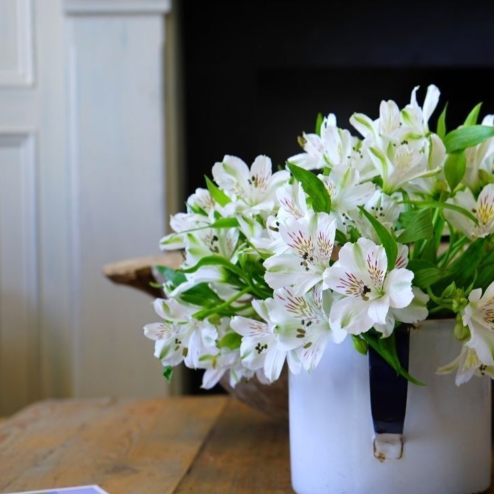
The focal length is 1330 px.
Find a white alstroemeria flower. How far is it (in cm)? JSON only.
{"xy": [366, 286], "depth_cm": 83.9}
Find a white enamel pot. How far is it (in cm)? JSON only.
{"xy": [372, 438], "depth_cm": 92.5}
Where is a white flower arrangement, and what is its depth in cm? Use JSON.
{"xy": [400, 251], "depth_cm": 85.5}
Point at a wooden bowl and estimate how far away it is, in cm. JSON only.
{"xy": [277, 393], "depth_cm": 114.5}
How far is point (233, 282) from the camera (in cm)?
95.3
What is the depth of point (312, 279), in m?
0.852
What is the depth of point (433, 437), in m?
0.931
